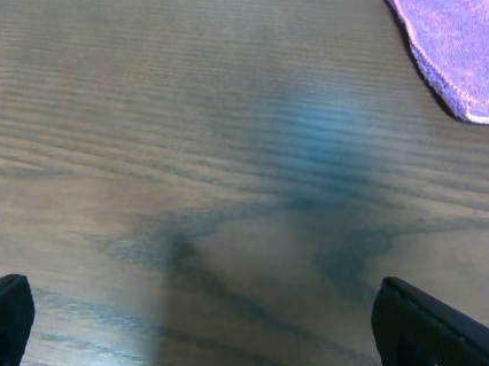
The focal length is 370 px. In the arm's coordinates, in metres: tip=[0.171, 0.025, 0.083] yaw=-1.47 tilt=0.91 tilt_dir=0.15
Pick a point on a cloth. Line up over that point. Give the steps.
Cloth: pixel (478, 4)
Where the gripper would land: (207, 319)
Offset right in the picture ≈ 0.183 m
Offset up in the picture ≈ 0.197 m
Picture right, in the arm's axes = (cos(yaw), sin(yaw)) = (cos(-1.47), sin(-1.47)) = (0.101, -0.995)
Picture up, in the arm's axes = (-sin(yaw), cos(yaw)) = (0.995, 0.101)
Move = offset right · picture right + offset up · picture up = 0.183 · (0.101, -0.995) + 0.197 · (0.995, 0.101) = (0.214, -0.162) m
New position = tip + move = (0.171, 0.025) + (0.214, -0.162) = (0.385, -0.137) m
Distance to move = √(0.214² + (-0.162)²) = 0.268 m
Lined up before the move (within 0.02 m)? 0.268 ≥ 0.02, so no
